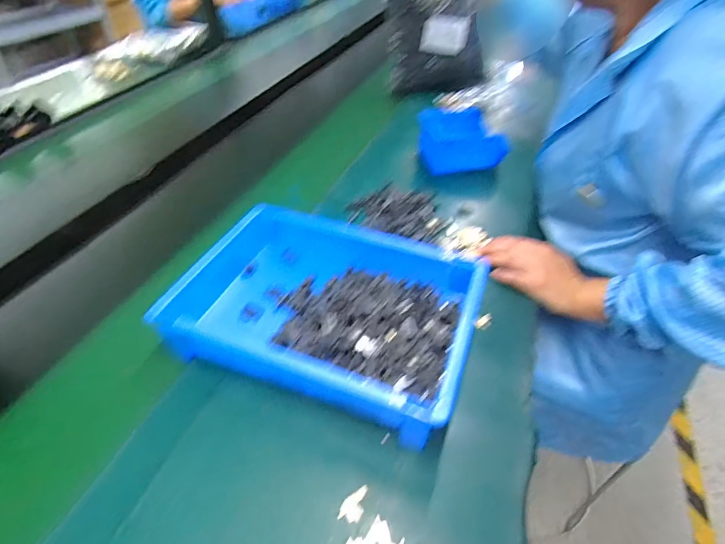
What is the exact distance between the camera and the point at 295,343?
1.443ft

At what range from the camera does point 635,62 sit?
0.447m

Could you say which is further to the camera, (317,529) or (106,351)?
(106,351)

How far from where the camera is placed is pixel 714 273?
393 mm

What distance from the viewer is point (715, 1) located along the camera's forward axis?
393 millimetres

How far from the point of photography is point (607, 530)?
0.965 m

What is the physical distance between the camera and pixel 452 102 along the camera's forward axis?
0.924 m

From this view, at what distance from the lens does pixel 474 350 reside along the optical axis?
0.460 meters

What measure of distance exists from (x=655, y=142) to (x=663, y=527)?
1.002 metres

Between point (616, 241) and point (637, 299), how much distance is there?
109 millimetres

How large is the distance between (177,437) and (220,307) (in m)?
0.149

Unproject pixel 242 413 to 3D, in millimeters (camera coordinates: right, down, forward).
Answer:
(-114, 134, 391)

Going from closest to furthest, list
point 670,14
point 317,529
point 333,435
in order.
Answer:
point 317,529 < point 333,435 < point 670,14

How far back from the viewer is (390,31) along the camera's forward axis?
95.8cm

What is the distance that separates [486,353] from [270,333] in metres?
0.238

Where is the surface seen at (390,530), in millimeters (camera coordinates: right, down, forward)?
(23, 208, 334)

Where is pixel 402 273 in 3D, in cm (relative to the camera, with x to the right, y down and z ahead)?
(5.0, 0.2, 51.9)

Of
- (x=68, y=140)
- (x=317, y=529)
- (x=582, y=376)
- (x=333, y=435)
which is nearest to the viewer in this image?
(x=317, y=529)

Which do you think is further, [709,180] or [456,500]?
[709,180]

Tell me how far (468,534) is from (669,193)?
0.392 meters

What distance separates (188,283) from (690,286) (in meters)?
0.514

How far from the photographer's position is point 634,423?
24.95 inches

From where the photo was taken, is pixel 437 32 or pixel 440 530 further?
pixel 437 32
